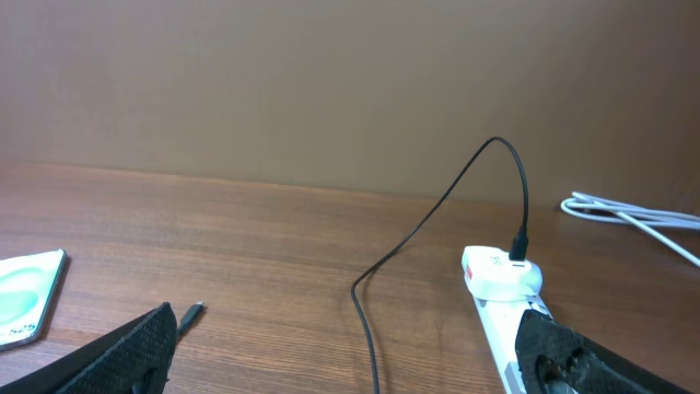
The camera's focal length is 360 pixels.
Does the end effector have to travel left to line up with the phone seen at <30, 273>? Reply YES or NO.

YES

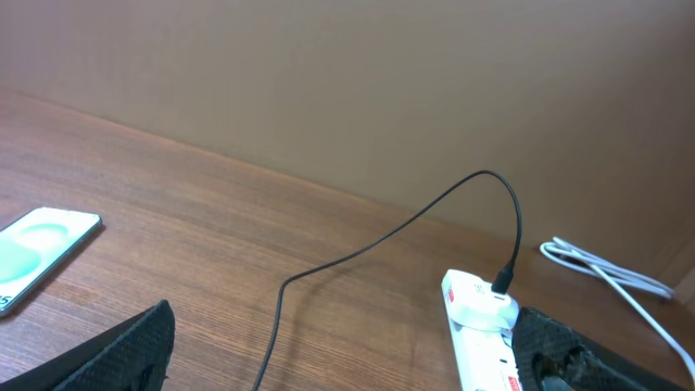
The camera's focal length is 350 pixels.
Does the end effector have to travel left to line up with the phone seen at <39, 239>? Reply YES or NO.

YES

